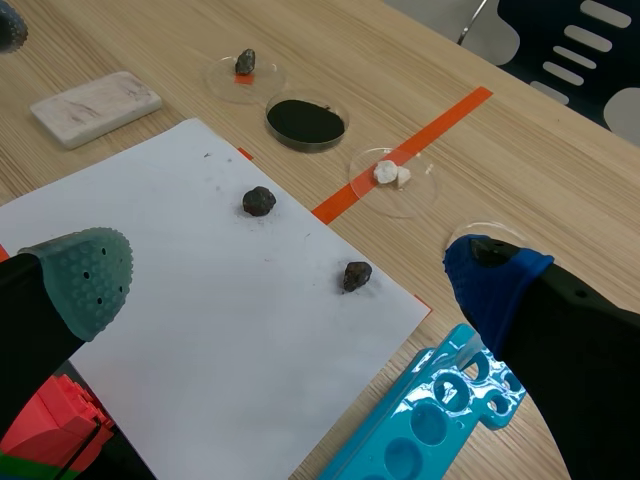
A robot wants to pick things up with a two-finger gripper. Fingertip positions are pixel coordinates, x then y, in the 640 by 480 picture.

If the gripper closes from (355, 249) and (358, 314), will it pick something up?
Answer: Yes

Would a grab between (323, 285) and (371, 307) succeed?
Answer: No

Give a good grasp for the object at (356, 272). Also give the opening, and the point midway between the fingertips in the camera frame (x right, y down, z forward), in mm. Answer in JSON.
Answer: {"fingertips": [[331, 269], [378, 290]], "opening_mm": 41, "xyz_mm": [23, 34, 317]}

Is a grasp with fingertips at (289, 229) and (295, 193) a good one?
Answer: No

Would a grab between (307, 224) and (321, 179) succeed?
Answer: No

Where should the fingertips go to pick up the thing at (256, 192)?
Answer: [[251, 230], [267, 183]]

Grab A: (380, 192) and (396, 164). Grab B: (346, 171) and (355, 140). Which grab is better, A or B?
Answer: A

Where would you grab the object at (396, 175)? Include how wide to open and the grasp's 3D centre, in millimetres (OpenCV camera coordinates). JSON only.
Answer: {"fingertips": [[366, 163], [413, 191]], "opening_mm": 55, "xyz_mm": [63, -60, 388]}

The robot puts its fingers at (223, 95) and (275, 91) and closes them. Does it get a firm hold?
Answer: No

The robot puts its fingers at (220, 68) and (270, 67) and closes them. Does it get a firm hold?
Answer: Yes

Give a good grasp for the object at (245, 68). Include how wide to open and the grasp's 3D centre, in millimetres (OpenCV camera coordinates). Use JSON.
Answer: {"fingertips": [[230, 82], [262, 55]], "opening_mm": 67, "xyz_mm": [-92, -197, 450]}

